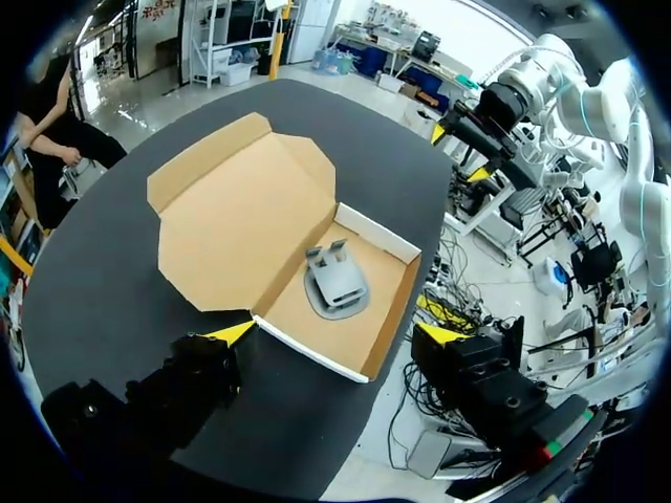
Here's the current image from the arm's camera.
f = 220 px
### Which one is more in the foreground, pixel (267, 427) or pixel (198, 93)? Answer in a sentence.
From the camera's viewpoint, the closer of pixel (267, 427) and pixel (198, 93) is pixel (267, 427).

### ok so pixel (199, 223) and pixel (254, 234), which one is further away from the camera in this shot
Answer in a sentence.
Of the two, pixel (199, 223) and pixel (254, 234), the farther is pixel (254, 234).

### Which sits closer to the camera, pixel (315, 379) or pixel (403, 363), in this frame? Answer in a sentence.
Of pixel (315, 379) and pixel (403, 363), nearest the camera position is pixel (315, 379).

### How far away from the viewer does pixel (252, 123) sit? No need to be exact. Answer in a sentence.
The camera sees pixel (252, 123) at a depth of 25 cm.

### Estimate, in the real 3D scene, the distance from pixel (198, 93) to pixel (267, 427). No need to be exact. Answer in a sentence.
Pixel (267, 427) lies at a distance from pixel (198, 93) of about 320 cm.

